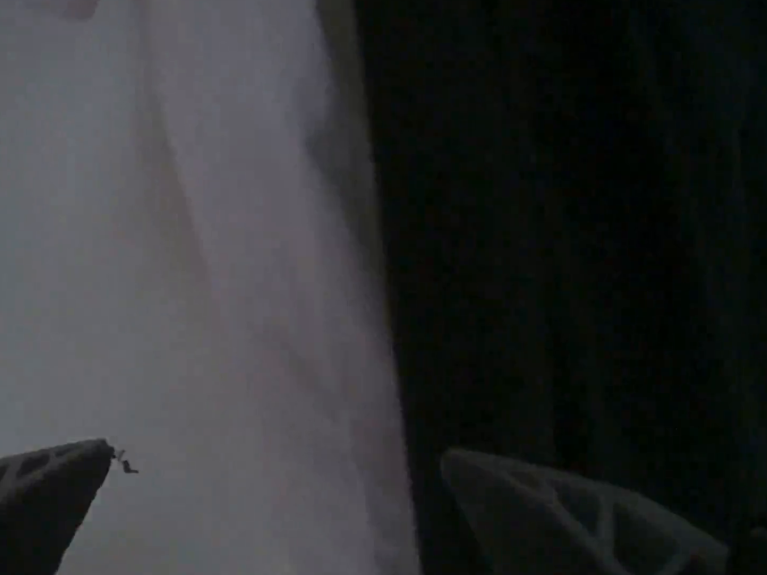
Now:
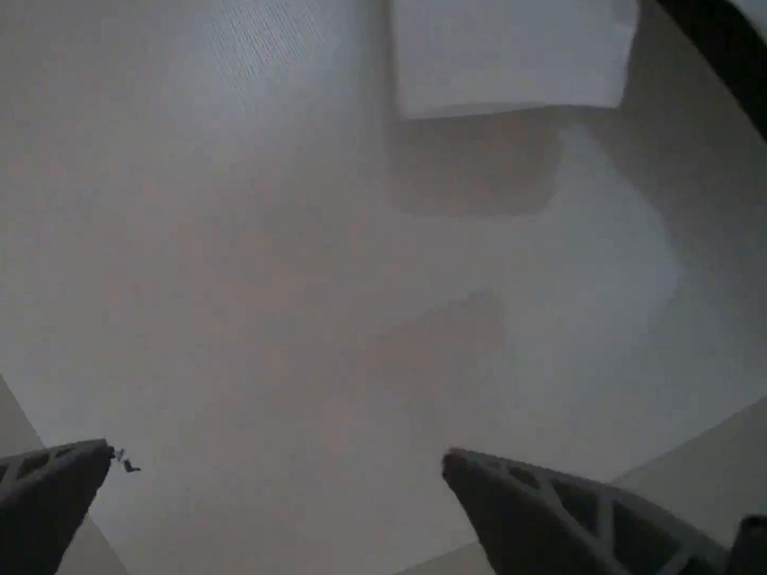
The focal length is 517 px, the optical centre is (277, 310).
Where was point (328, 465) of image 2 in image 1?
[235, 481]
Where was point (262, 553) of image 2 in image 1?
[168, 569]
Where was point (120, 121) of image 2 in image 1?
[37, 129]
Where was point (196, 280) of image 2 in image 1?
[107, 293]
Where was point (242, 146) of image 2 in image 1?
[159, 162]
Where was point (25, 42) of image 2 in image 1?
out of view
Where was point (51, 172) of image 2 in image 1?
out of view
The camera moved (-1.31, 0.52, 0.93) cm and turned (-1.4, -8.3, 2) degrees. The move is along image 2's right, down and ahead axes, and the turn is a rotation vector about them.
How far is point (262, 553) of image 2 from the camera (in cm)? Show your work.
Match in image 1: (168, 569)
Lens distortion: too large to triangulate
Depth by eye ≈ 58.4 cm
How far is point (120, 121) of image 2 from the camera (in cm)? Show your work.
Match in image 1: (37, 129)
Lens distortion: too large to triangulate
Depth by eye ≈ 47.5 cm
